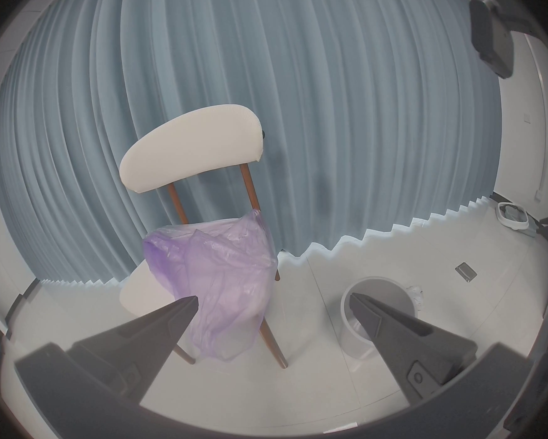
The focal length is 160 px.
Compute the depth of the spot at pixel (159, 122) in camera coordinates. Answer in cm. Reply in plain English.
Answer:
The camera is separated from the spot at pixel (159, 122) by 52.9cm.
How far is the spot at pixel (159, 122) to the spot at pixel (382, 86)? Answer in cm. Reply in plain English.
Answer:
From the spot at pixel (159, 122) to the spot at pixel (382, 86) it is 100.7cm.
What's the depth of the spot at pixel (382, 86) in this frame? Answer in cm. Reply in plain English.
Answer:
The distance between the lens and the spot at pixel (382, 86) is 52.5cm.
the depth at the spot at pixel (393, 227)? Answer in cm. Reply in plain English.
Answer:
Seen from the camera, the spot at pixel (393, 227) lies at a depth of 96.0cm.
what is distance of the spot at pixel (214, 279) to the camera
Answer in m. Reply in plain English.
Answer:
In this image, the depth of the spot at pixel (214, 279) is roughly 0.266m.
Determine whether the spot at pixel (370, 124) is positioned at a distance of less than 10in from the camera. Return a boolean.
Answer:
false
